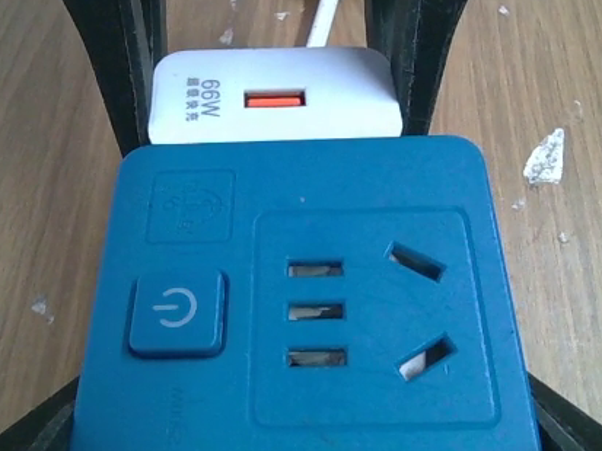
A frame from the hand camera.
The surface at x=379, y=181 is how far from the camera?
8.7 centimetres
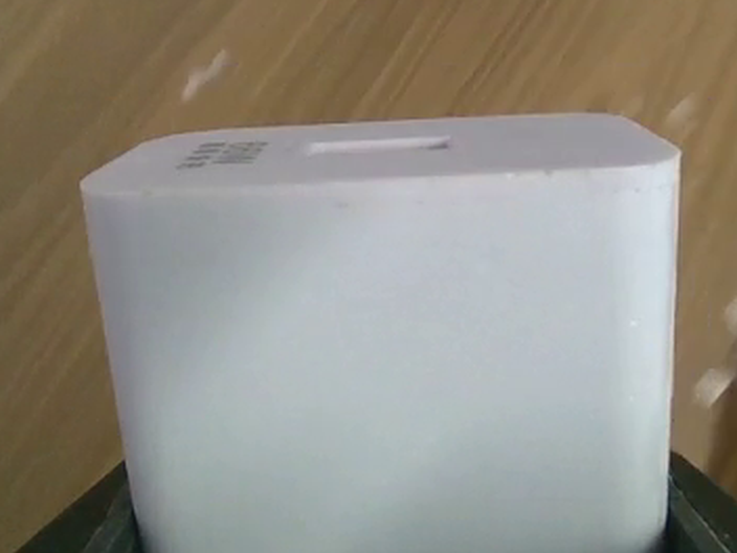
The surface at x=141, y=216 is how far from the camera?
6.6 centimetres
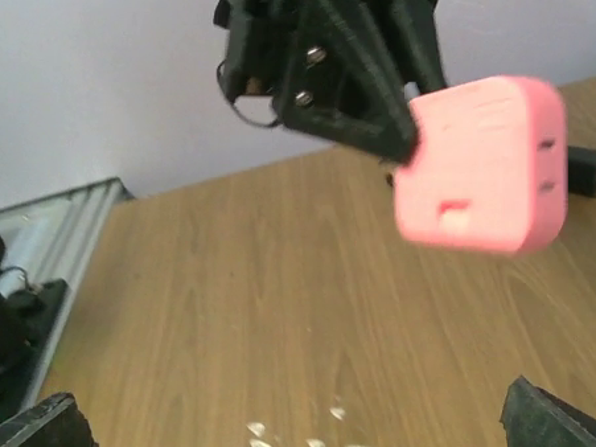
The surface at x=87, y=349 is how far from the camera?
46.9 centimetres
